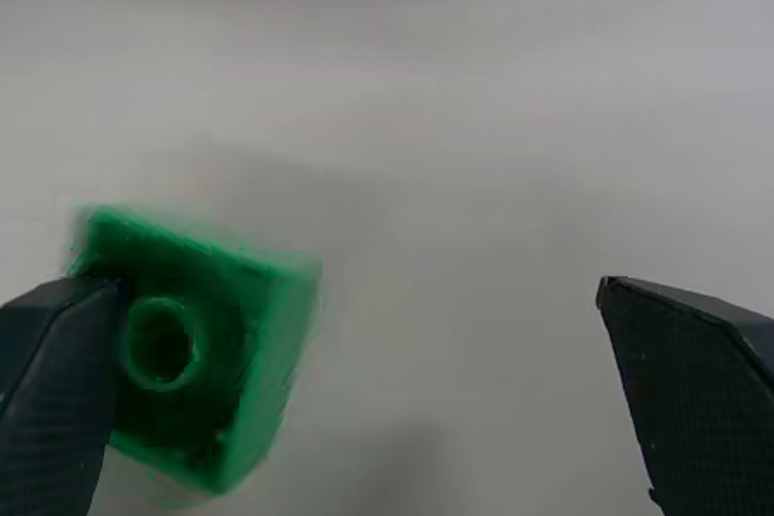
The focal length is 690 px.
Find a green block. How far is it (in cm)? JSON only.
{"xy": [212, 336], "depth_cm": 9.3}
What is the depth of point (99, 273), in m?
0.09
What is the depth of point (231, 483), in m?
0.09
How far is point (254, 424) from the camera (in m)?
0.10
